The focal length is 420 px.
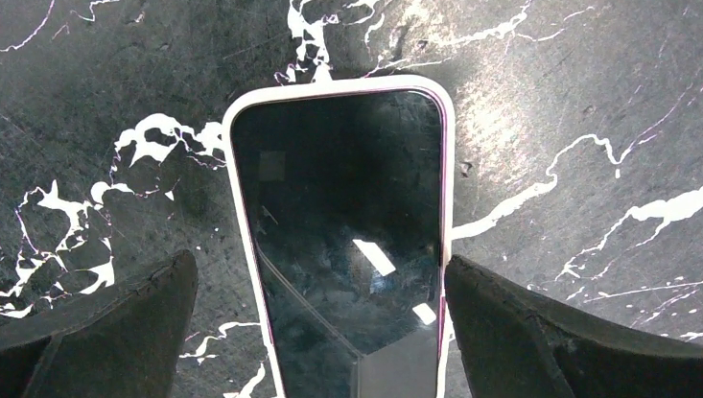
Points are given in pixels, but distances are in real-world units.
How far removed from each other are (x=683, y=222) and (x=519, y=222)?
6.0 centimetres

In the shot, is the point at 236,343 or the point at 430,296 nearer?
the point at 430,296

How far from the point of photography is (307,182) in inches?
5.65

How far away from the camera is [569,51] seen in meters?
0.14

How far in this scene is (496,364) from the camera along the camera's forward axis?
107 millimetres

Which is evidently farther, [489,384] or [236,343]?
[236,343]

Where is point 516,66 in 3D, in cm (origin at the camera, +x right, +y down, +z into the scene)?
(5.3, -4.3, 13.8)

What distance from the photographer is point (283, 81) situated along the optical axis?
0.14 meters

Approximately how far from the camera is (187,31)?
13.3 cm

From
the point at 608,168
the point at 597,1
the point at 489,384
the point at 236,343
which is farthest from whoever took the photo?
the point at 236,343

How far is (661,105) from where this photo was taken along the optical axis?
0.471 ft

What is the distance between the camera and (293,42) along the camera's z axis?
0.443 feet

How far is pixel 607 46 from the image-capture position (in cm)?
13.6

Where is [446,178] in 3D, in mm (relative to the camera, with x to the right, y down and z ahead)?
(32, -7, 145)

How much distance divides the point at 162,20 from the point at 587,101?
14.2 cm

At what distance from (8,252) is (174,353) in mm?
106

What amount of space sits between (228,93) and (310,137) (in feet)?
0.11

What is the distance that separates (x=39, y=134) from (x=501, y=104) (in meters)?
0.17

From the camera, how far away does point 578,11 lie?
0.13 m

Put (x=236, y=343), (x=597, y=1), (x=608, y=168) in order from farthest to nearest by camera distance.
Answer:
(x=236, y=343)
(x=608, y=168)
(x=597, y=1)

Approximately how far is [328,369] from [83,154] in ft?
0.43

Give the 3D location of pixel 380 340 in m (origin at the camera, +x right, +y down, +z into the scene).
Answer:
(0.012, 0.060, 0.173)

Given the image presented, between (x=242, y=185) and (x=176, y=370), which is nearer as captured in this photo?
(x=242, y=185)
